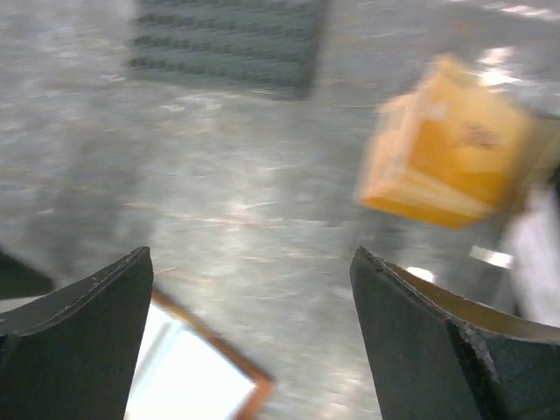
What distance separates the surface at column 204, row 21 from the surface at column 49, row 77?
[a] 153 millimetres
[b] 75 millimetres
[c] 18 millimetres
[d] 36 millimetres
a
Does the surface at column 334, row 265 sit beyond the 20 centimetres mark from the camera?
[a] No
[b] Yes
b
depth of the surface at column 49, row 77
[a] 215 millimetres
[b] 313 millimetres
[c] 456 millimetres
b
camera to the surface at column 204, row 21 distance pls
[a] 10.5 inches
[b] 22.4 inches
a
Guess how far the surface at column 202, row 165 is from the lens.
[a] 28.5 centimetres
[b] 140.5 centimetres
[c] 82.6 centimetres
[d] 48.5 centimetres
a
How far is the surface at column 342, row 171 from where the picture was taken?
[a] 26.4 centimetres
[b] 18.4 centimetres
a
